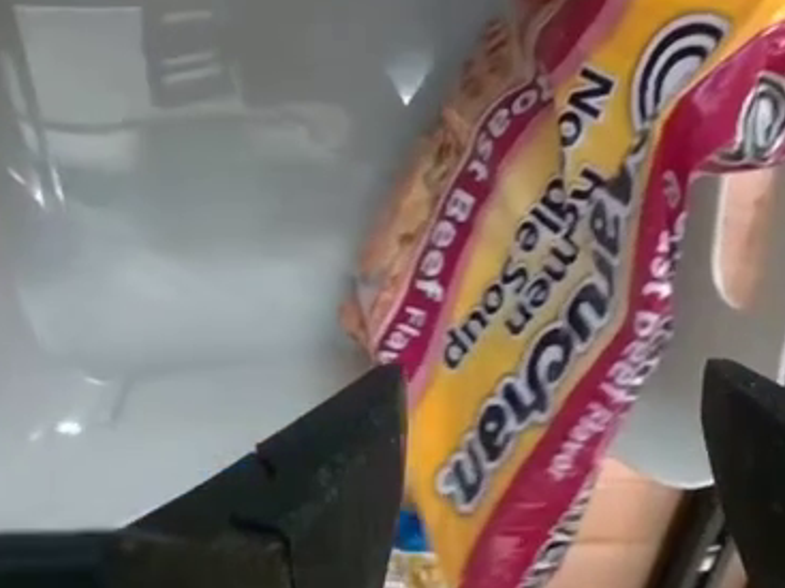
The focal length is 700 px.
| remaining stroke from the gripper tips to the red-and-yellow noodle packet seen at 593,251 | 1.9 centimeters |
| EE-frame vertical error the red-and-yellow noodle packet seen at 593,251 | 1.6 centimeters up |
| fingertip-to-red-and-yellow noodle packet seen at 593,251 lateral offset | 0.6 centimeters to the right |
